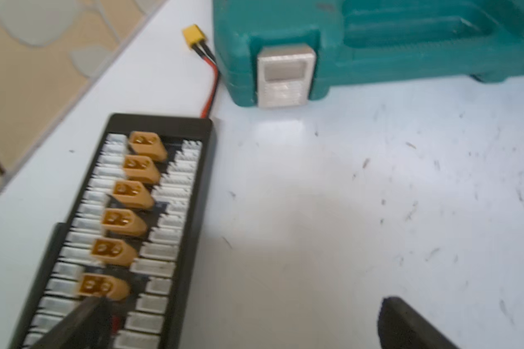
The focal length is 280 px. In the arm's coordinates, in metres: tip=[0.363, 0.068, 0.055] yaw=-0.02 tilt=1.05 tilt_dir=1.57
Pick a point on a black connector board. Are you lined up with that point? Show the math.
Black connector board: at (127, 250)
Going straight down, the gripper lands at: (248, 323)
Gap right in the image ≈ -0.055 m
Gap up in the image ≈ 0.026 m
Image right, in the arm's axes = (cos(yaw), sin(yaw)) = (cos(-0.02), sin(-0.02)) = (1.000, -0.020)
Image up, in the arm's axes = (-sin(yaw), cos(yaw)) = (0.020, 1.000)
Move = gap right × image right + gap up × image up = -0.055 × (1.000, -0.020) + 0.026 × (0.020, 1.000) = (-0.054, 0.027) m
Target = tip + move = (0.363, 0.068) + (-0.054, 0.027) = (0.309, 0.095) m
Length of the move = √((-0.054)² + 0.027²) = 0.060 m
Lined up (within 0.02 m)? 0.060 ≥ 0.02, so no
